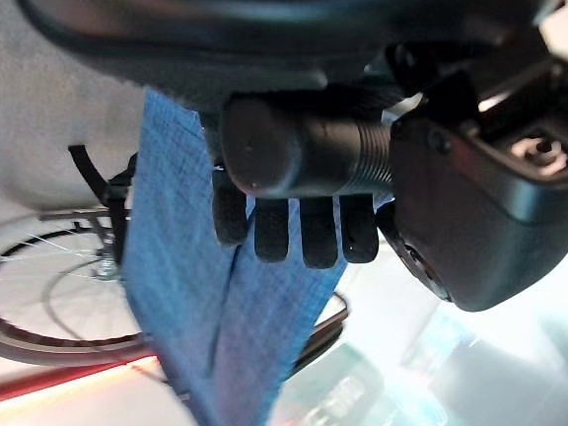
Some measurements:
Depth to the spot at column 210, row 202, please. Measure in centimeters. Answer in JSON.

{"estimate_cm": 35.0}

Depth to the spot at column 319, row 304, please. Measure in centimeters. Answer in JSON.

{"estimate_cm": 24.7}

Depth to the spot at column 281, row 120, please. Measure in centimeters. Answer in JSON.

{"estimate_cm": 7.4}

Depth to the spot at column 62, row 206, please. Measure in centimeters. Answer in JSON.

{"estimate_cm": 74.2}

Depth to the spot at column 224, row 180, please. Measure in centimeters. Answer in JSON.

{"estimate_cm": 13.5}

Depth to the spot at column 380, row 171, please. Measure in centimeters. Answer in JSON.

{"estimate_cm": 9.4}

